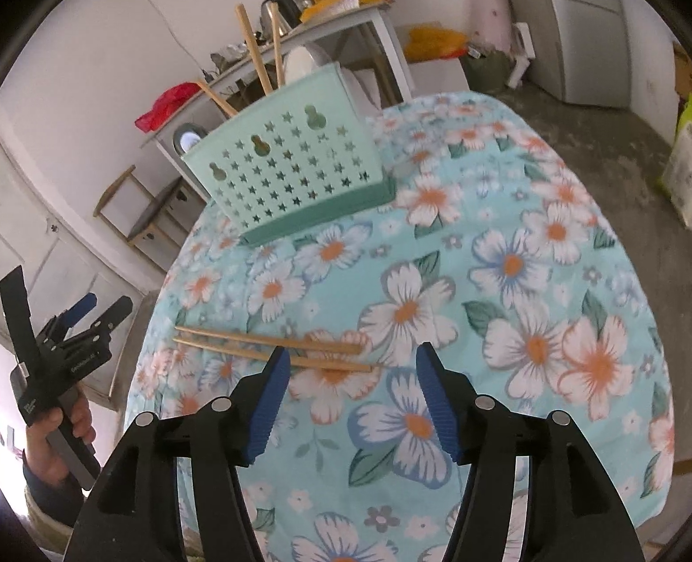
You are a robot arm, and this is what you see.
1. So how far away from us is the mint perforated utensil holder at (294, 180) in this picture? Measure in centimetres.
around 24.6 cm
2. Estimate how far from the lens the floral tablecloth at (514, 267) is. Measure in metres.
around 0.164 m
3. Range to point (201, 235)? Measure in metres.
around 0.389 m
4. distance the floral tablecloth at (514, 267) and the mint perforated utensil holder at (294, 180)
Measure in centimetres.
around 20.6 cm
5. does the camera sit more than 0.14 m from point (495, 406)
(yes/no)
no
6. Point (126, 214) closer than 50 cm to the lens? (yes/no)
no
